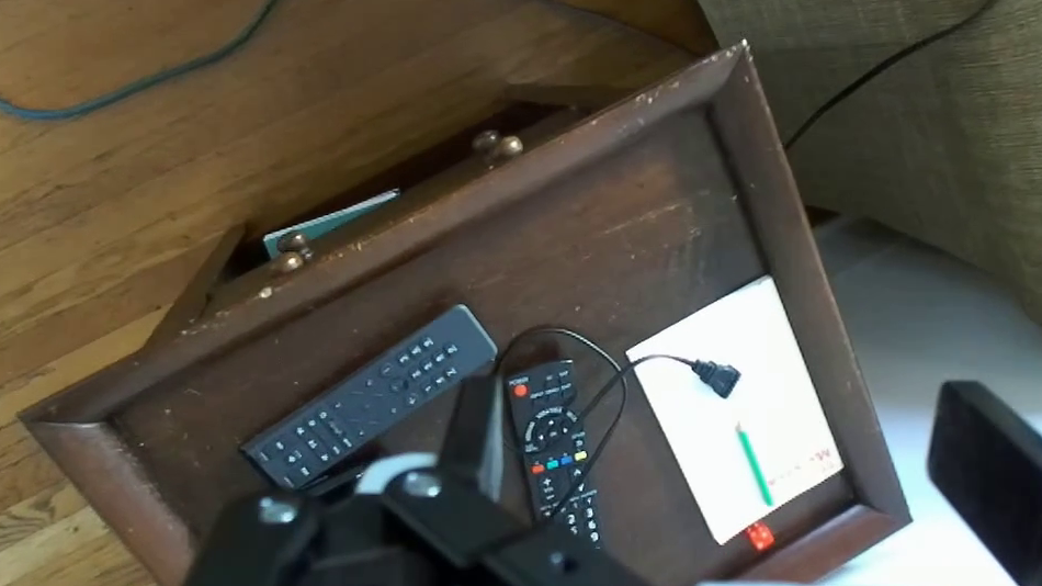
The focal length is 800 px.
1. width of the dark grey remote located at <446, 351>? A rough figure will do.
4 centimetres
